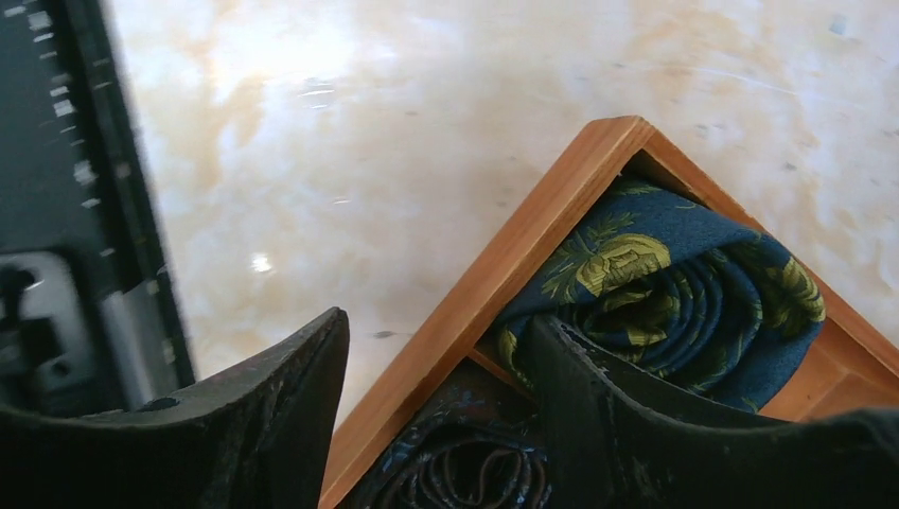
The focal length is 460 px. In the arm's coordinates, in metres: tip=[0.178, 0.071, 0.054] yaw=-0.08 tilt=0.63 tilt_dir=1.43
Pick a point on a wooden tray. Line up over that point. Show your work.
Wooden tray: pixel (844, 381)
Where the gripper would land: (434, 280)
Offset right in the image ≈ 0.165 m
Offset up in the image ≈ -0.036 m
Image right, in the arm's axes = (cos(yaw), sin(yaw)) = (cos(-0.08), sin(-0.08)) = (0.997, -0.080)
Image up, in the arm's axes = (-sin(yaw), cos(yaw)) = (0.080, 0.997)
Move = offset right × image right + offset up × image up = 0.165 × (0.997, -0.080) + (-0.036) × (0.080, 0.997) = (0.162, -0.049) m
New position = tip + move = (0.178, 0.071) + (0.162, -0.049) = (0.340, 0.022) m
Length of the move = √(0.162² + (-0.049)²) = 0.169 m
Lined up to begin with (within 0.02 m)? 0.169 ≥ 0.02, so no
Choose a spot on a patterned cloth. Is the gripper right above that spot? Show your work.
Patterned cloth: pixel (682, 291)
Where the gripper would land: (434, 280)
Offset right in the image ≈ 0.074 m
Offset up in the image ≈ 0.013 m (measured in the arm's xy plane; from this camera angle, the point appears below the landing spot)
Image right, in the arm's axes = (cos(yaw), sin(yaw)) = (cos(-0.08), sin(-0.08)) = (0.997, -0.080)
Image up, in the arm's axes = (-sin(yaw), cos(yaw)) = (0.080, 0.997)
Move = offset right × image right + offset up × image up = 0.074 × (0.997, -0.080) + 0.013 × (0.080, 0.997) = (0.075, 0.007) m
New position = tip + move = (0.178, 0.071) + (0.075, 0.007) = (0.253, 0.078) m
Length of the move = √(0.075² + 0.007²) = 0.075 m
Lined up (within 0.02 m)? 0.075 ≥ 0.02, so no
